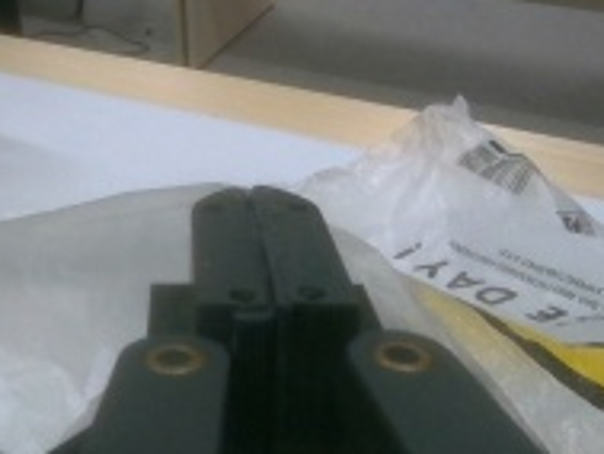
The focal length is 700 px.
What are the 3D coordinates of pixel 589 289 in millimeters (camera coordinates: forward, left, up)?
(344, -129, -28)

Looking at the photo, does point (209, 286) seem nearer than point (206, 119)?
Yes

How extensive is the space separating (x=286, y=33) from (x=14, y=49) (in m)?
1.700

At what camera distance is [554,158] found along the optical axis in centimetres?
49.0

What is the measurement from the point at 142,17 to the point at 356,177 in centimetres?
202.8

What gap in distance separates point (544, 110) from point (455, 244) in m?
1.680

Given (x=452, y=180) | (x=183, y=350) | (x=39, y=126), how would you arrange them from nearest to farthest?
(x=183, y=350) < (x=452, y=180) < (x=39, y=126)

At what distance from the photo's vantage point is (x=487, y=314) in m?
0.335

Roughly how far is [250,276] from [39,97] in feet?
1.514

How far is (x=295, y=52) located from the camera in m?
2.106

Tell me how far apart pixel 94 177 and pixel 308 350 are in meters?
0.368

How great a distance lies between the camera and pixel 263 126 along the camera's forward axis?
1.648 ft

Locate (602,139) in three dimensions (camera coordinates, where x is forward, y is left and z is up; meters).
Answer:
(1.825, -0.719, 0.218)

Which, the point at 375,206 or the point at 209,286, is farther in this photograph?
the point at 375,206

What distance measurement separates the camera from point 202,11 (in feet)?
6.249

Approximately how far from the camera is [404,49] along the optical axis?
2.163m

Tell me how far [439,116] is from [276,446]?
1.007 ft

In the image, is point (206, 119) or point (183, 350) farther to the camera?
point (206, 119)

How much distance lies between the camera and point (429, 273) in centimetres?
35.9

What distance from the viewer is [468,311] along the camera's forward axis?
330mm

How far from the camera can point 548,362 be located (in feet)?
0.977

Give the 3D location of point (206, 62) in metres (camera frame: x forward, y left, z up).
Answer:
(2.026, 0.288, 0.489)

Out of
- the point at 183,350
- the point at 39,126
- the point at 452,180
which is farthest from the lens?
the point at 39,126
